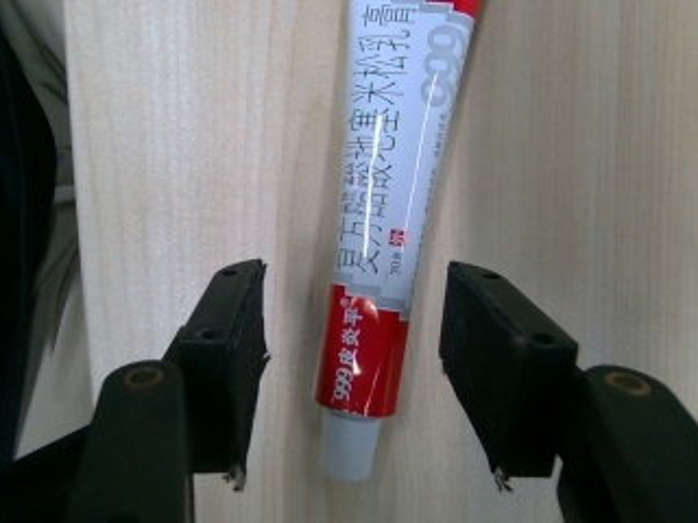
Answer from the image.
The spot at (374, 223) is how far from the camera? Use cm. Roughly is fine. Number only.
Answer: 11
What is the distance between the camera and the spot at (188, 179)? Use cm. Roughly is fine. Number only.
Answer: 13
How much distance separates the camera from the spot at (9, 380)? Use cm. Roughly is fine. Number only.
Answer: 20
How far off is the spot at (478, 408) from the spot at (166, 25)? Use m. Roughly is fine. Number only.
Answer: 0.12
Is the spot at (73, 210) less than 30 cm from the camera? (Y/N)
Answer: Y
